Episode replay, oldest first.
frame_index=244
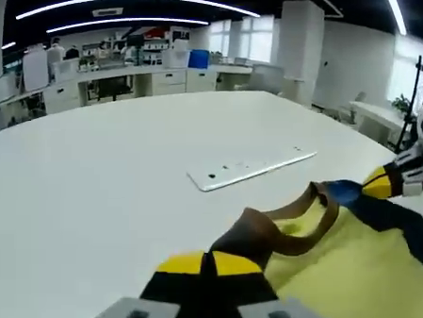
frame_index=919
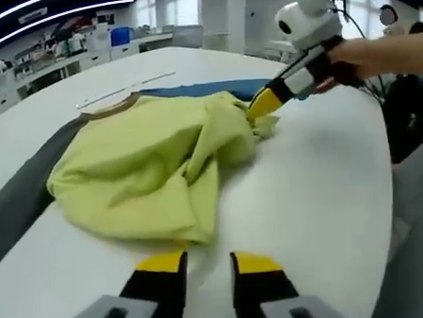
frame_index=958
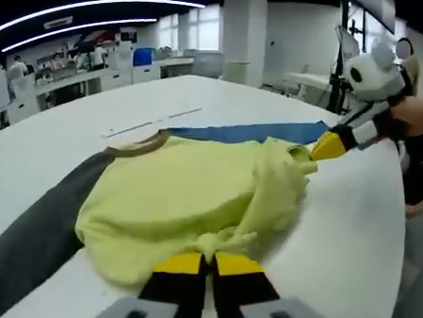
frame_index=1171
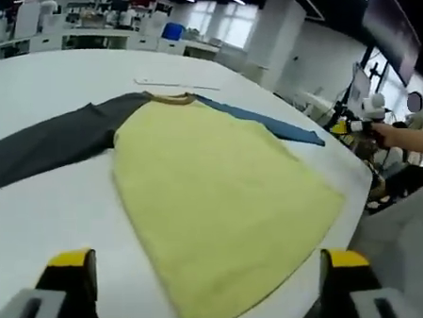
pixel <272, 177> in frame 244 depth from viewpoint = 0.32m
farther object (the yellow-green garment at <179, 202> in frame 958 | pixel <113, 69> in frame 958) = pixel <113, 69> in frame 958
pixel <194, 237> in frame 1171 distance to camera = 0.19m
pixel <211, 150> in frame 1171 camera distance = 0.32m
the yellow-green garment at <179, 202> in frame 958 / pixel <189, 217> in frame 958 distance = 0.06m
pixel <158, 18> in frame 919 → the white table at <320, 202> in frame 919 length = 6.99m
